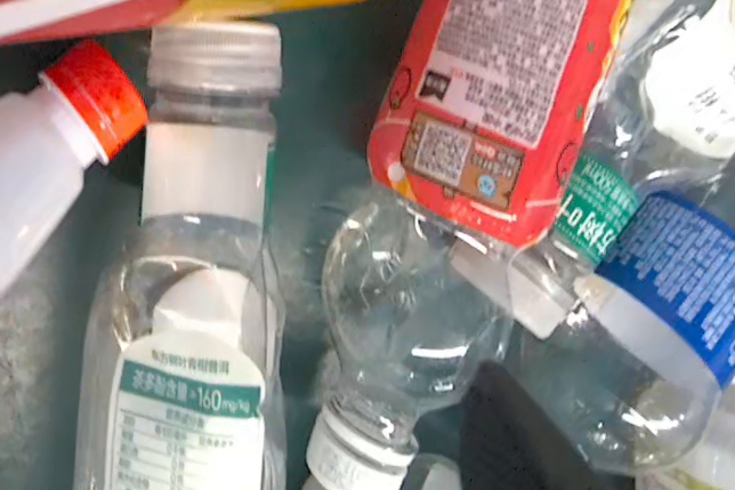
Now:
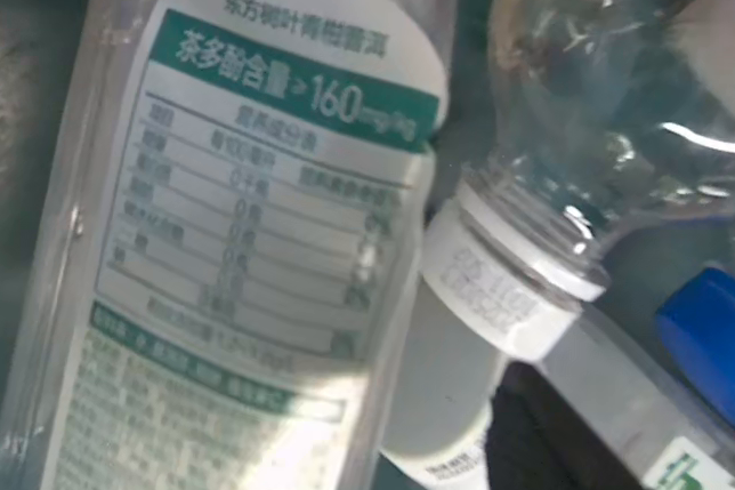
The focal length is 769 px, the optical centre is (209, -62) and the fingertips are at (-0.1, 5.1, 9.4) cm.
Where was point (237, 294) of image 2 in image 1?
out of view
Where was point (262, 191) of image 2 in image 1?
[183, 453]
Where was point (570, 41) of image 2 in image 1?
[368, 292]
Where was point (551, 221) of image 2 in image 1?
[372, 417]
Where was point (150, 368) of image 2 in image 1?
out of view
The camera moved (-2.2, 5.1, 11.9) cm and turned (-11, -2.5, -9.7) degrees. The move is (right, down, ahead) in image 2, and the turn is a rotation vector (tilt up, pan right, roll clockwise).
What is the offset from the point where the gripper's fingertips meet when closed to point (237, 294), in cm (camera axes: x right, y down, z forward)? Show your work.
Match in image 1: out of view, so can't triangulate
Depth by eye ≈ 9.7 cm
Right of the camera ≈ 0.4 cm
Down from the camera ≈ 4.2 cm
From the fingertips = (right, down, depth) - fingertips = (0.4, 4.2, 9.7) - (-0.1, 5.1, 9.4) = (0.5, -0.9, 0.3) cm
If I closed now, would that point be between the fingertips? maybe
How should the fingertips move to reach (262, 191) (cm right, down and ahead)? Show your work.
Match in image 1: (183, 453)
Lens distortion: small, but non-square pixels can throw off triangulation
Depth by eye ≈ 9.5 cm
Right of the camera ≈ 0.7 cm
Down from the camera ≈ 2.9 cm
From the fingertips = (right, down, depth) - fingertips = (0.7, 2.9, 9.5) - (-0.1, 5.1, 9.4) = (0.8, -2.2, 0.1) cm
If I closed now, would that point be between the fingertips? no
